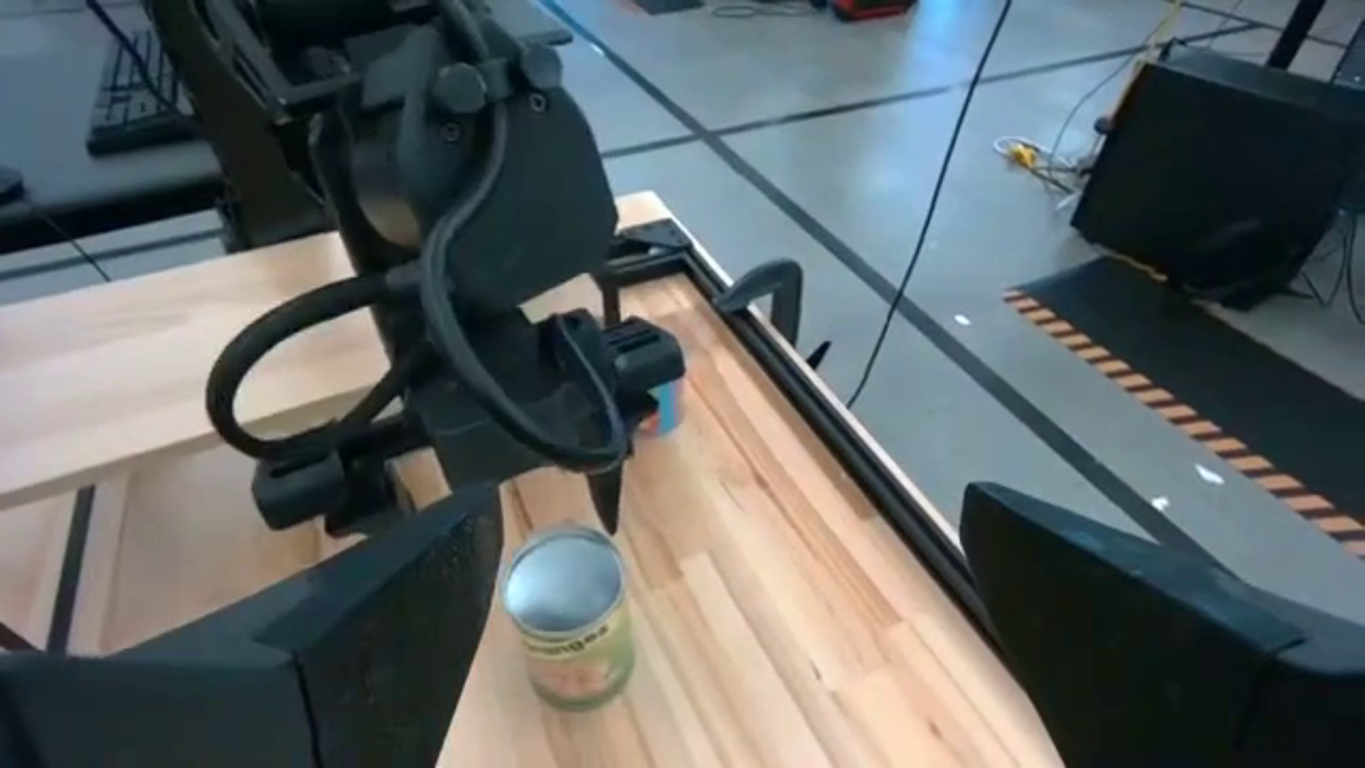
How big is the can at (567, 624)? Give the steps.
Physical size ≈ 11.1 cm
Edges: (556, 527), (578, 709)
Size in the image = √((578 − 556)² + (709 − 527)²) = 183 px
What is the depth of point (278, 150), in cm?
50.7
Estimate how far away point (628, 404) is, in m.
0.311
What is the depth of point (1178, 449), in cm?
173.0
